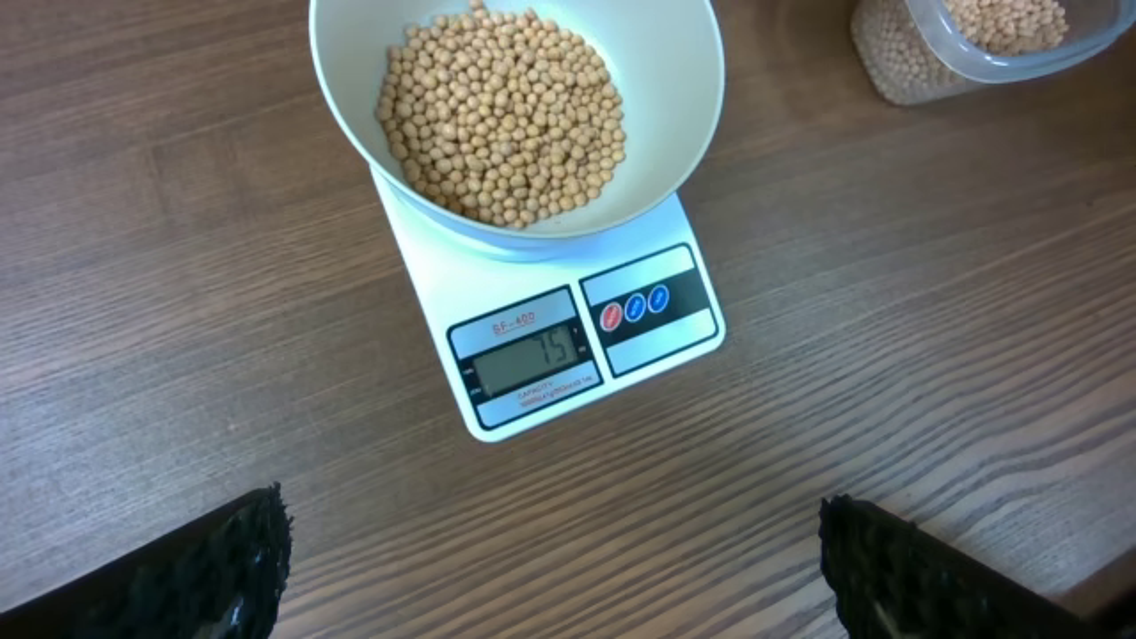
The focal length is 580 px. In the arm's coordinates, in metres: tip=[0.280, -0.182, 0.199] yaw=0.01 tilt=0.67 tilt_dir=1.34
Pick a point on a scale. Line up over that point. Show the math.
Scale: at (558, 329)
Where the gripper would land: (491, 462)
Error right in the image: about 0.031 m
Error up in the image: about 0.068 m
Image right, in the arm's axes = (cos(yaw), sin(yaw)) = (cos(0.01), sin(0.01)) = (1.000, 0.010)
Image up, in the arm's axes = (-sin(yaw), cos(yaw)) = (-0.010, 1.000)
Move = error right * image right + error up * image up = 0.031 * (1.000, 0.010) + 0.068 * (-0.010, 1.000) = (0.030, 0.068) m
Goal = tip + move = (0.280, -0.182) + (0.030, 0.068) = (0.310, -0.114) m
Distance to move = sqrt(0.030^2 + 0.068^2) = 0.074 m
Lined up already (within 0.02 m)? 0.074 >= 0.02, so no
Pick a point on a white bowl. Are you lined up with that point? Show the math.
White bowl: at (657, 38)
Where the gripper would land: (491, 462)
Error right in the image: about 0.068 m
Error up in the image: about 0.202 m
Image right, in the arm's axes = (cos(yaw), sin(yaw)) = (cos(0.01), sin(0.01)) = (1.000, 0.010)
Image up, in the arm's axes = (-sin(yaw), cos(yaw)) = (-0.010, 1.000)
Move = error right * image right + error up * image up = 0.068 * (1.000, 0.010) + 0.202 * (-0.010, 1.000) = (0.066, 0.203) m
Goal = tip + move = (0.280, -0.182) + (0.066, 0.203) = (0.346, 0.021) m
Distance to move = sqrt(0.066^2 + 0.203^2) = 0.213 m
Lined up (within 0.02 m)? 0.213 >= 0.02, so no
